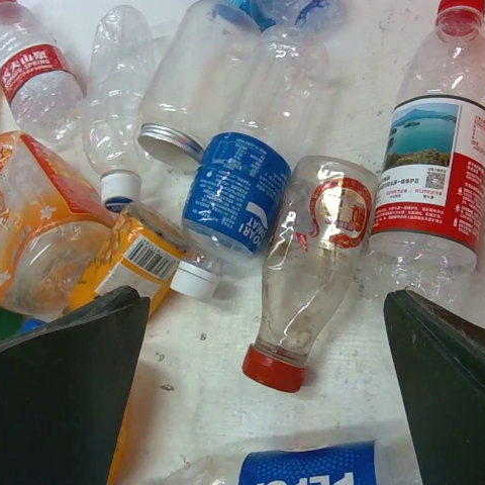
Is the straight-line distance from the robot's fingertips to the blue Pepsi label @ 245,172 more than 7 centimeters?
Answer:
Yes
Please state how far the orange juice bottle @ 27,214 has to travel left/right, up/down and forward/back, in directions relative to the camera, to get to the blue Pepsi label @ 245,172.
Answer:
16.2 centimeters to the right / 2.7 centimeters up / 2.7 centimeters back
